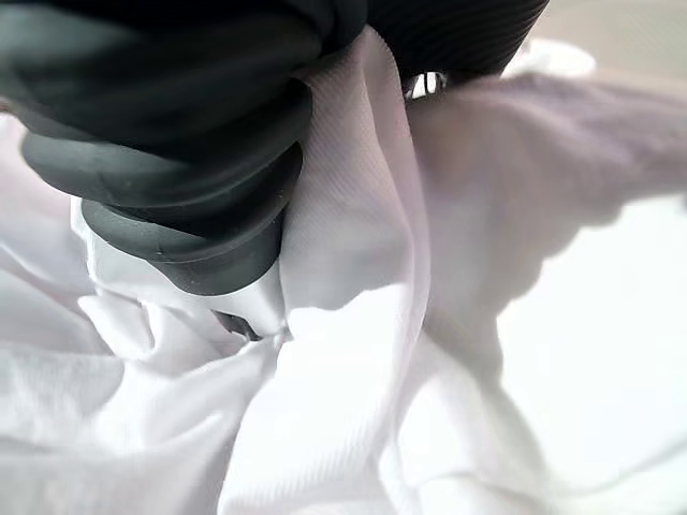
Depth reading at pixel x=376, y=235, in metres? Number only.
0.068
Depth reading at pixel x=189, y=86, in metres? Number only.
0.050
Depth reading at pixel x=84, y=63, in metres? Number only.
0.044
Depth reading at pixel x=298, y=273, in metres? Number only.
0.074
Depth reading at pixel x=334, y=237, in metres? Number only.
0.070
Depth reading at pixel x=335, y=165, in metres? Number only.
0.065
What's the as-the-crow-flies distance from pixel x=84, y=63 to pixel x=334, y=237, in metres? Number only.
0.046
